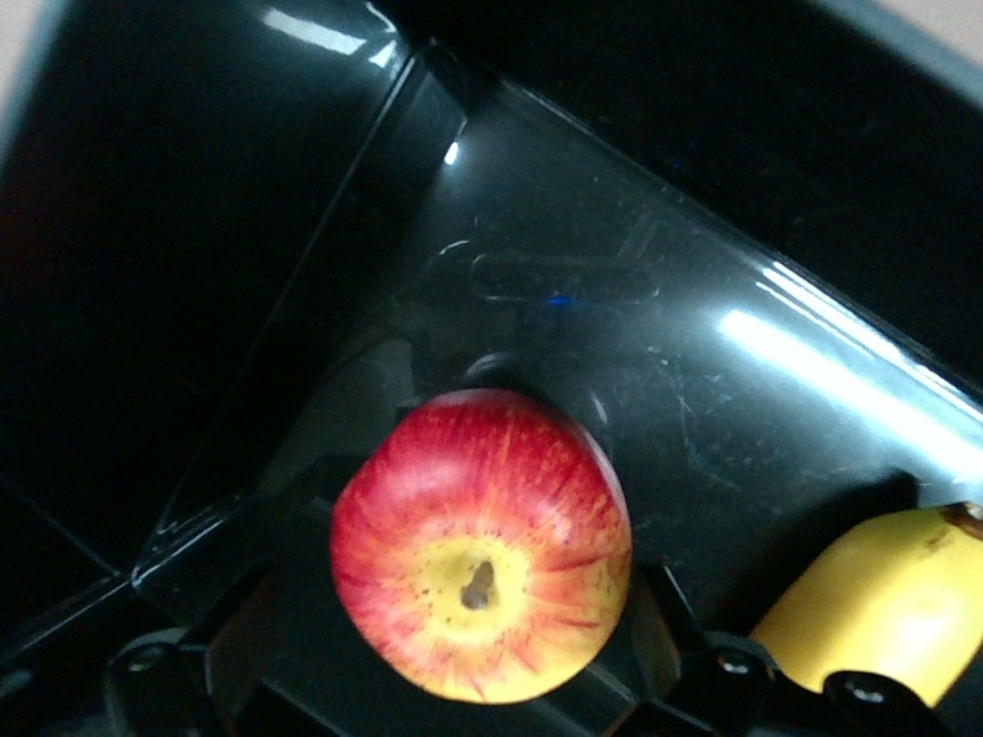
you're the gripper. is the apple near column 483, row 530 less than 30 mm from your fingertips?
no
